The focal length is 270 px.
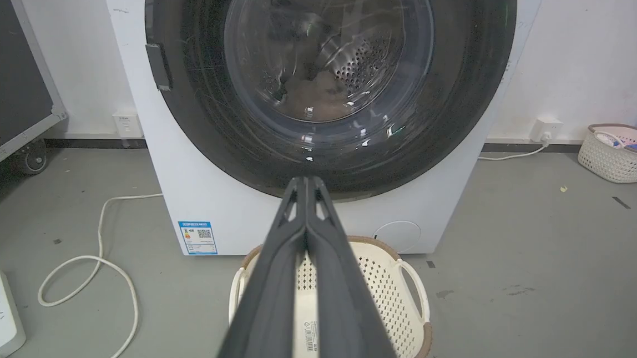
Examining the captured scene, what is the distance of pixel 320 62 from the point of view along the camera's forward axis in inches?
17.24

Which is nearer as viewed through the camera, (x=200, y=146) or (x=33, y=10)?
(x=200, y=146)

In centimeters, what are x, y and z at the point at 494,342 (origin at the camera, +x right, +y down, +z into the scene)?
(35.3, 32.9, 54.9)

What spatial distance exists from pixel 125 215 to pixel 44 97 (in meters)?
0.567

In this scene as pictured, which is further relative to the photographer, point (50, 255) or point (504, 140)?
point (504, 140)

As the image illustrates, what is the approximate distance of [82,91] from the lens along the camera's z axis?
3.029ft

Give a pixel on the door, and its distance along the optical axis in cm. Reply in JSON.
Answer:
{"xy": [328, 75], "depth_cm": 45.0}

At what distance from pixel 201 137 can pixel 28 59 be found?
91.0 centimetres

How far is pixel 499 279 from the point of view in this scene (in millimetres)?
669

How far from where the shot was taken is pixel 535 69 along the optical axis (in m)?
0.970

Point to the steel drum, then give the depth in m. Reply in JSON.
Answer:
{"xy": [359, 64], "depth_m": 0.441}

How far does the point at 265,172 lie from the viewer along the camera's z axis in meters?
0.462

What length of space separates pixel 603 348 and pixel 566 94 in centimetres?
93.1

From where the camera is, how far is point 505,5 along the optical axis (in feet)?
1.064

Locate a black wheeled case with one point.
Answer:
(0, 85)

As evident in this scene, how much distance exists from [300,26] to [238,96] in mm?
146

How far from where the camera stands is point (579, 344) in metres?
0.543

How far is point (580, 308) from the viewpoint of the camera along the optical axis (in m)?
0.609

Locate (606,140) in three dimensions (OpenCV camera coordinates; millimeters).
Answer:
(1110, -147, 1013)

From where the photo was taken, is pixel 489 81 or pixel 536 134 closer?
pixel 489 81
